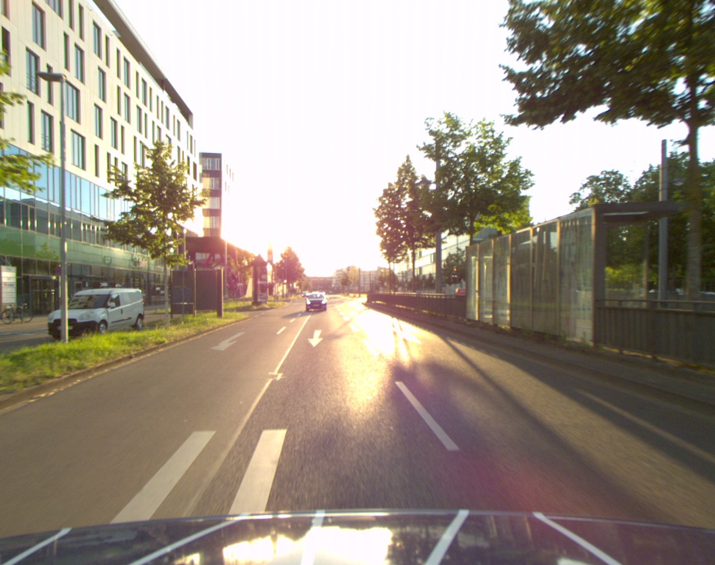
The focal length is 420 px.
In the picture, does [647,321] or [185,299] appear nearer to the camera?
[647,321]

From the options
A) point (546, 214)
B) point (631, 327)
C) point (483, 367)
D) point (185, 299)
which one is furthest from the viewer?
point (546, 214)

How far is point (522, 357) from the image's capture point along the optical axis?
373 inches

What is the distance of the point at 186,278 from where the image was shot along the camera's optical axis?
2093 centimetres

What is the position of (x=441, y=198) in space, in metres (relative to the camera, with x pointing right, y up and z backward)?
(2.99, 3.03, -16.01)

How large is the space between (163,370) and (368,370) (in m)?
4.60

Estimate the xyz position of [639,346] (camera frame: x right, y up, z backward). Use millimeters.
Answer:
(4389, -1016, -7048)

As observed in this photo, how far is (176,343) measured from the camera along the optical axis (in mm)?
13028

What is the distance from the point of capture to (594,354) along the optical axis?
27.0 ft

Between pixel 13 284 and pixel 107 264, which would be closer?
pixel 13 284

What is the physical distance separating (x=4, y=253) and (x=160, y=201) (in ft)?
52.9

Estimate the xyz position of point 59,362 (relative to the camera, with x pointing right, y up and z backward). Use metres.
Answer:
(-6.39, -1.72, -8.46)

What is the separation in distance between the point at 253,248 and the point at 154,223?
1157 inches

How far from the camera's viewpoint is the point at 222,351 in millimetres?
11880

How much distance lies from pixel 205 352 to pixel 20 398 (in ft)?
18.4

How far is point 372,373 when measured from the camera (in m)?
8.38

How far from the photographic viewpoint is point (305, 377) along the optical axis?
8081mm

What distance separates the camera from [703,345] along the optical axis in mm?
6018

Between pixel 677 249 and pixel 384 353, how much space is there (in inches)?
1456

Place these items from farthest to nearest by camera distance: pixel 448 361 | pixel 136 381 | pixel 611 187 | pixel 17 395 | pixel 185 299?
pixel 611 187 > pixel 185 299 > pixel 448 361 > pixel 136 381 > pixel 17 395

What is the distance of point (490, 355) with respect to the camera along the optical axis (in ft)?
34.1

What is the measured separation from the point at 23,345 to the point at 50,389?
917cm

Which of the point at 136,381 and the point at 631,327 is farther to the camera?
the point at 136,381
